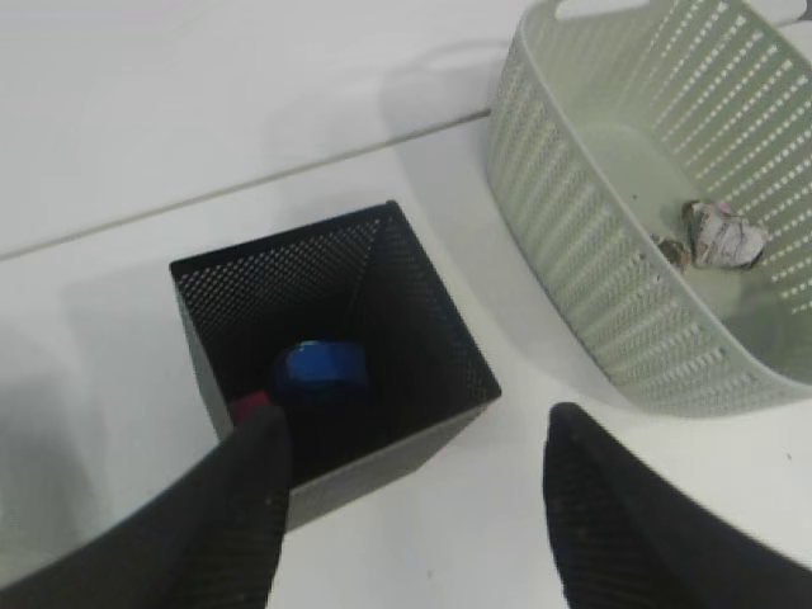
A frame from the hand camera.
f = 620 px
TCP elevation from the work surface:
147 mm
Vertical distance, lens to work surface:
265 mm
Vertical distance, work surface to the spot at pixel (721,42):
71 mm
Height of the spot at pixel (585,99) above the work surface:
21 mm
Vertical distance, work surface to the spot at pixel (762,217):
26 mm
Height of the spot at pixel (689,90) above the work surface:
42 mm
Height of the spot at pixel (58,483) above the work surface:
0 mm
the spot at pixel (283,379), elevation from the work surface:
35 mm
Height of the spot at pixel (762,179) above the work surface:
39 mm
